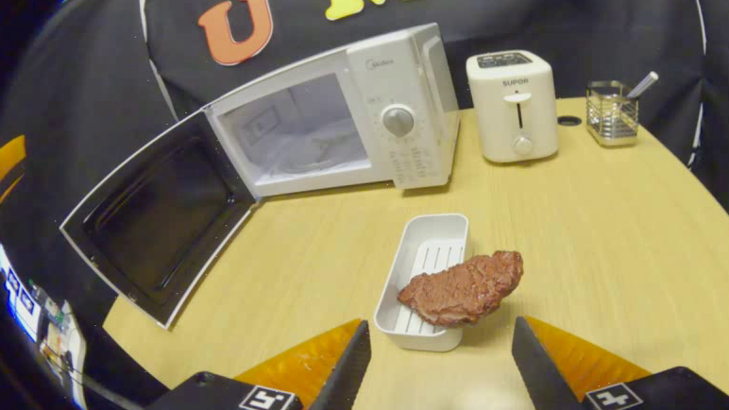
Operator: What depth does the camera see the spot at pixel [461, 386] at, in inches? Digits only.
Robot: 7.7
Operator: Looking at this photo, is the spot at pixel [387, 183] or the spot at pixel [208, 92] farther from where the picture was taken?
Robot: spot at pixel [208, 92]
Operator: Find the difference in distance from the camera, the spot at pixel [356, 224] versus the spot at pixel [408, 397]. In inches, please. Digits only.
Robot: 8.8
Operator: Quick one: depth of the spot at pixel [431, 209], in inches? Digits only.
Robot: 15.6
Operator: Report the point-to-point distance between the spot at pixel [461, 386] and the spot at pixel [387, 183]. In inches, please. Digits only.
Robot: 14.1
Operator: how far away is the spot at pixel [561, 384] from the camera in this shot
In inches, please. Digits only.
Robot: 2.8
Operator: dist the spot at pixel [208, 92] to the spot at pixel [561, 384], in inches? Digits only.
Robot: 49.5
